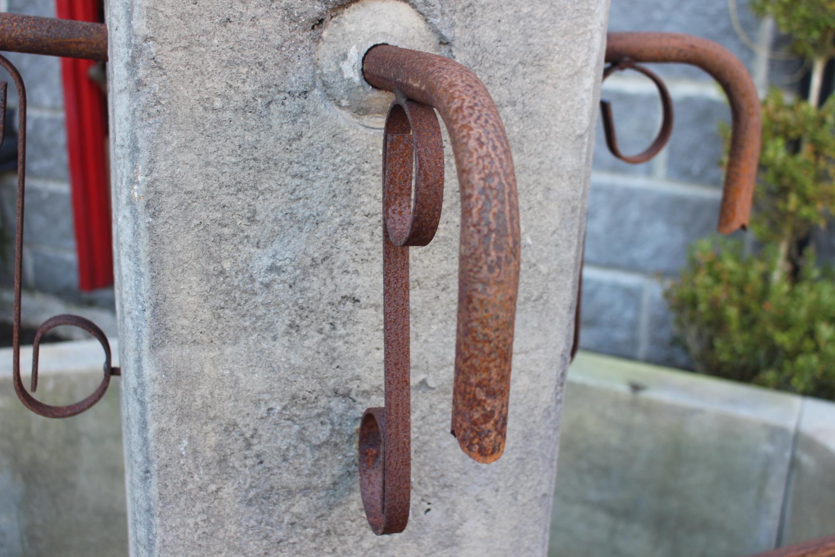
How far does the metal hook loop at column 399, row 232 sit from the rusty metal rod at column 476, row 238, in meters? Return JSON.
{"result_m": 0.148}
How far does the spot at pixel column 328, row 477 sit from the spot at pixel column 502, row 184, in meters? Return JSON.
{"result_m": 0.344}
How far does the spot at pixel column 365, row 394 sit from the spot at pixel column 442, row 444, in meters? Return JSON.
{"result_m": 0.078}
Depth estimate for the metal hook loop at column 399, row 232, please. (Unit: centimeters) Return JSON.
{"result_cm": 69.1}
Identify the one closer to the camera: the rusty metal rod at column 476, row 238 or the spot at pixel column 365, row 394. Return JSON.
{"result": "rusty metal rod at column 476, row 238"}
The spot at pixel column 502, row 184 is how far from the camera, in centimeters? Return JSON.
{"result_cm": 55.4}
